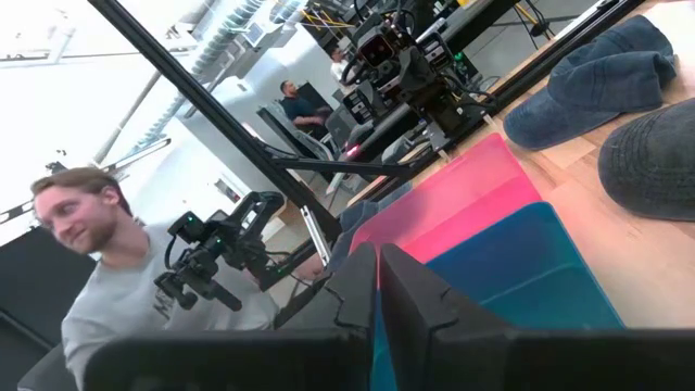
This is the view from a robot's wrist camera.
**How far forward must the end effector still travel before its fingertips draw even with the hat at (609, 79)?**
323 millimeters.

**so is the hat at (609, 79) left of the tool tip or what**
No.

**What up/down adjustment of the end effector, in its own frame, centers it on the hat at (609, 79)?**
42 millimeters up.

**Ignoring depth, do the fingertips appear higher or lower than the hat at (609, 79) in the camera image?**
Lower.

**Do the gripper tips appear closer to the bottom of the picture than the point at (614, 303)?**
No.

